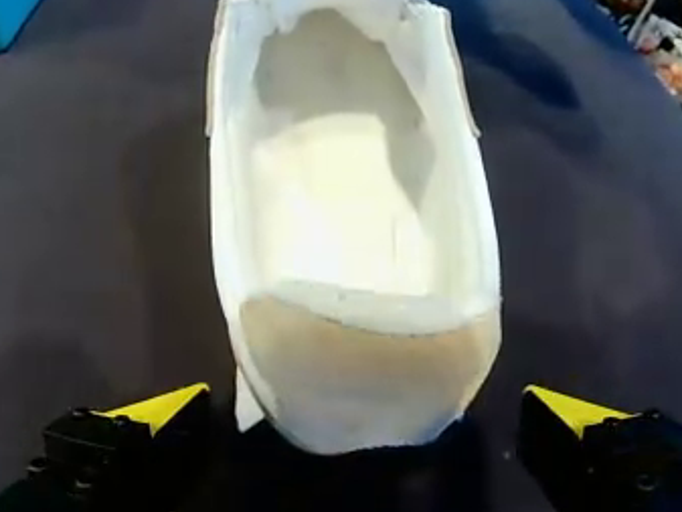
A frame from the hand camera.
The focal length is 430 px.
In this photo, of the point at column 47, row 282 and the point at column 610, row 98, the more distant one is the point at column 610, row 98.
Measured from the camera, the point at column 517, row 15 is 33.5 cm away.
Looking through the camera, the point at column 602, row 79 is about 30.2 cm away.
From the lens, the point at column 25, row 132 is about 23.2 cm away.
The point at column 541, row 239 has a depth from the camera of 22.0 cm.
The point at column 626, row 197 appears at a camera distance of 24.0 cm.
